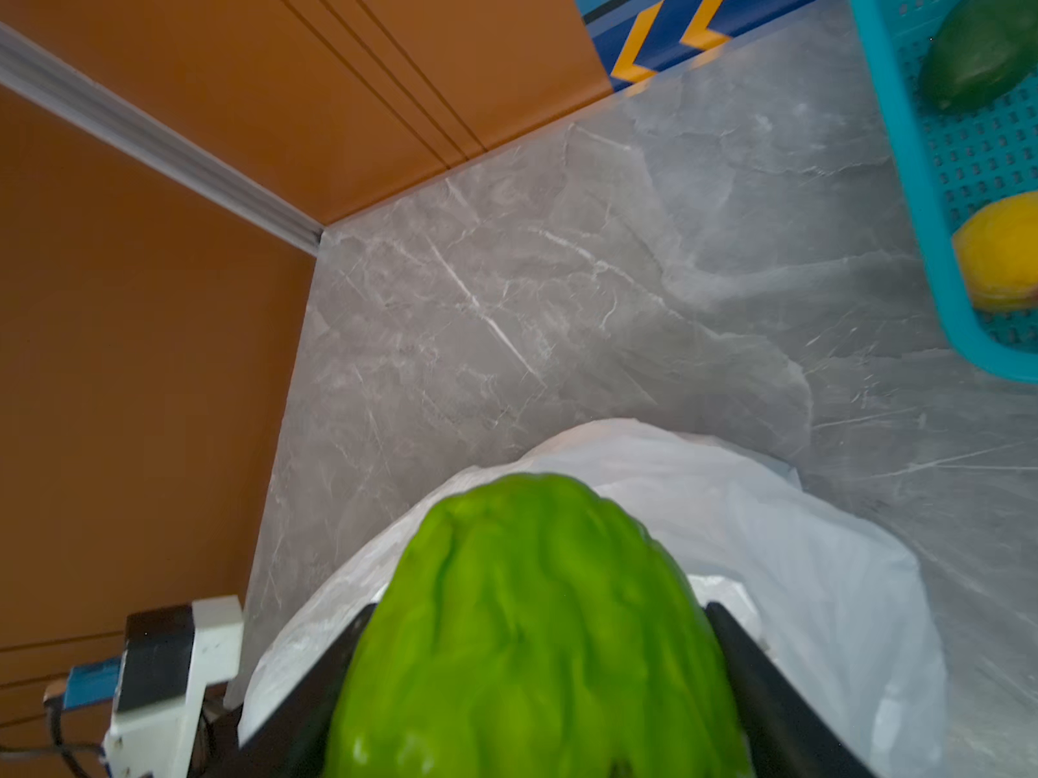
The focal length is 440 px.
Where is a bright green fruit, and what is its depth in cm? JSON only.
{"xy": [540, 660], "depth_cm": 6.1}
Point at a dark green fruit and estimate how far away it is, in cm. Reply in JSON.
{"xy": [989, 47], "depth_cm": 28.9}
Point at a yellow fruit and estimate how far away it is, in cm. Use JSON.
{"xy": [1028, 244], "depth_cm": 24.5}
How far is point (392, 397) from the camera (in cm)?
58.7
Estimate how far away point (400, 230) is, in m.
0.68
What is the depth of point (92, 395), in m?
0.56
